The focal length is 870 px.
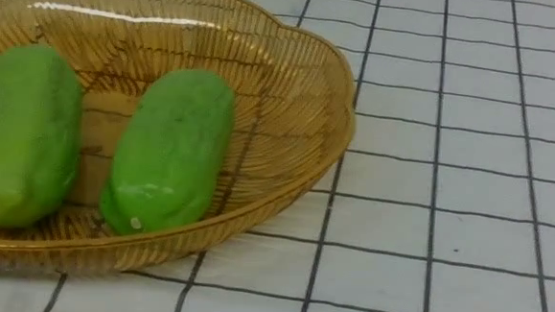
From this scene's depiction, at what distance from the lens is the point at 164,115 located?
0.369 metres

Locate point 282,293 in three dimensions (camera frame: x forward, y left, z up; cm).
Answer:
(35.0, -0.2, -5.6)

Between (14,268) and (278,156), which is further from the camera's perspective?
(278,156)

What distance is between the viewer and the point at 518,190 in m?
0.428

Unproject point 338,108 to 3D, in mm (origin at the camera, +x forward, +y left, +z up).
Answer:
(419, -30, 23)

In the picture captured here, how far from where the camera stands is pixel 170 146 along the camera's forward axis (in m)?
0.352

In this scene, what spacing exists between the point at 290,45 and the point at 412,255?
6.01 inches

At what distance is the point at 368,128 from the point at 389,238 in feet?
0.321

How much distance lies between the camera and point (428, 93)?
1.671 feet

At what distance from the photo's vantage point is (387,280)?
361mm

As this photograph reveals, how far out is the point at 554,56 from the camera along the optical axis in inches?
22.21

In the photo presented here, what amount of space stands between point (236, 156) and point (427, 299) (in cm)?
13.2

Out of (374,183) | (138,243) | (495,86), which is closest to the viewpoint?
(138,243)

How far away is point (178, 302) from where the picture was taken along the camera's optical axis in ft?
1.121

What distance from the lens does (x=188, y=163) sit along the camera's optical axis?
349 mm

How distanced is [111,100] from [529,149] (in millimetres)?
225

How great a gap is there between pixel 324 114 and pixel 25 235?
0.155 metres

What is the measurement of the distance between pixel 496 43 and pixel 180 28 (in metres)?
0.214

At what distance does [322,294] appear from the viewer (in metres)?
0.351

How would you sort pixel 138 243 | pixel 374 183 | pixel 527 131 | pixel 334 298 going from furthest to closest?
1. pixel 527 131
2. pixel 374 183
3. pixel 334 298
4. pixel 138 243

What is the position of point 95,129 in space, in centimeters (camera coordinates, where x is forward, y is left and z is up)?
(44.6, 9.2, 1.3)

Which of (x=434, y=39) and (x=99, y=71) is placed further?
(x=434, y=39)

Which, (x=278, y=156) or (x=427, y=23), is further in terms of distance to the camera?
(x=427, y=23)
